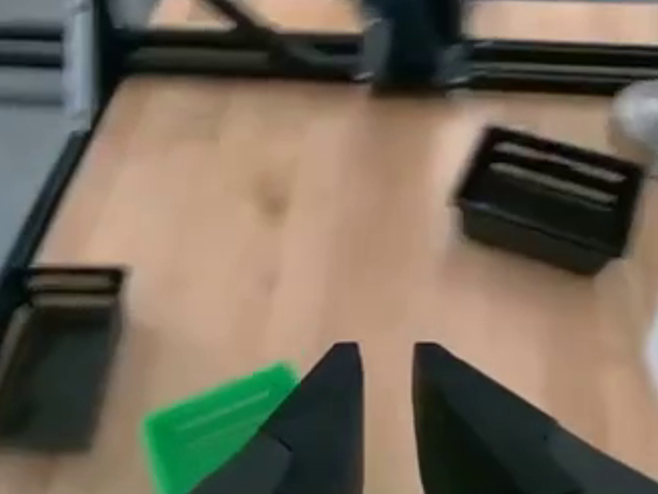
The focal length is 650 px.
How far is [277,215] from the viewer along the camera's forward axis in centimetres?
67.3

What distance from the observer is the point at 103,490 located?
481 millimetres

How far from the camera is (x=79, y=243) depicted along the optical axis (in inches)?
25.98

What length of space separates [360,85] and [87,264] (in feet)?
1.291

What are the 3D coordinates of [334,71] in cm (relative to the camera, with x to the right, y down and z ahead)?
(0.6, -21.8, 82.0)

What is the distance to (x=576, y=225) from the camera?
23.51 inches

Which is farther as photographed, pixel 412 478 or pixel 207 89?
pixel 207 89

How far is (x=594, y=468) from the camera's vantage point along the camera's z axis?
0.065m

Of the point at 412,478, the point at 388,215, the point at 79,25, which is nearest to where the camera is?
the point at 412,478

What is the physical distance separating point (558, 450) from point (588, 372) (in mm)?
499

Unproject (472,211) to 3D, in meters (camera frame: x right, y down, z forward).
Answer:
(0.129, -0.031, 0.587)

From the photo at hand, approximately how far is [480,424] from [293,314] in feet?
1.673

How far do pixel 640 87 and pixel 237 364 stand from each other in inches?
20.77

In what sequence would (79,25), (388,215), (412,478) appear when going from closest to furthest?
1. (412,478)
2. (388,215)
3. (79,25)

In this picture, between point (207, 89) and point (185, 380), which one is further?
point (207, 89)

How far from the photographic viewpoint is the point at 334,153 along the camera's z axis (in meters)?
0.734

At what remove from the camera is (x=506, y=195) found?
627 mm

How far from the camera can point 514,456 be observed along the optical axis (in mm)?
67

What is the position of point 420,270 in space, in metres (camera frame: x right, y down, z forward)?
(0.085, 0.022, 0.605)

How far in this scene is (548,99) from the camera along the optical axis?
783mm

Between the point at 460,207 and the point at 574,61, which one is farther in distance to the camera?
the point at 574,61

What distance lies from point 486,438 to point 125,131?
0.772 metres

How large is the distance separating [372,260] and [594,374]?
21.8 centimetres
